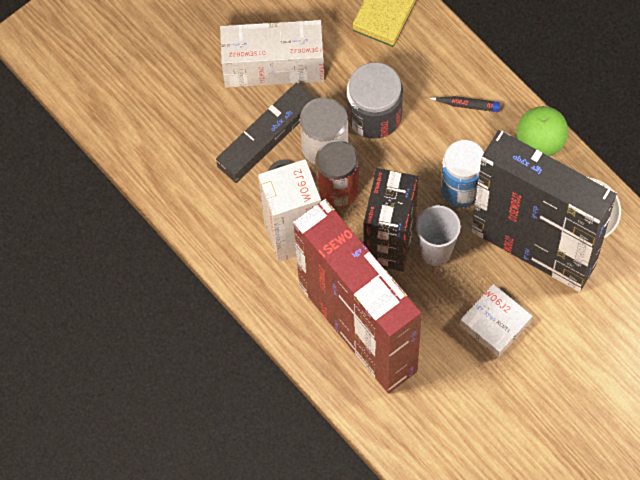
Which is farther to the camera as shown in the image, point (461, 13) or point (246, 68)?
point (461, 13)

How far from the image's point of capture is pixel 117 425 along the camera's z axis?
4.178 m

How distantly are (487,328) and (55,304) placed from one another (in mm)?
1295

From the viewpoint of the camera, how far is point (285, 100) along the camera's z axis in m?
3.376

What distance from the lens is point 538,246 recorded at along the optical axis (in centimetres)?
322.2

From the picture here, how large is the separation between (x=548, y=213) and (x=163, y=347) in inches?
52.61

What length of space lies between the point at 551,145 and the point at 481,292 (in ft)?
0.836

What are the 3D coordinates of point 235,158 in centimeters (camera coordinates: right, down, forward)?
(-13.3, -12.8, 334.2)

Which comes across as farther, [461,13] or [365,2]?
[461,13]

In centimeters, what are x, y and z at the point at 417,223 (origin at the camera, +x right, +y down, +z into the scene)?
(14.7, -2.5, 321.8)

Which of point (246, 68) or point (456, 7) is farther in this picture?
point (456, 7)

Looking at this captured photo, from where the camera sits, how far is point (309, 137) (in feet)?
10.756

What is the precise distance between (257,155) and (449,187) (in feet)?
1.017

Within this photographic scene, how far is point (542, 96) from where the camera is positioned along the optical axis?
4.412m

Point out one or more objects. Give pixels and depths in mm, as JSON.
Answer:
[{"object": "box", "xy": [541, 210], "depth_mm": 3094}]

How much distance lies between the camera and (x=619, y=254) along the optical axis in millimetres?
3311

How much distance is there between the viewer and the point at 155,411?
418.7cm

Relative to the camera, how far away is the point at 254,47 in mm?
3352
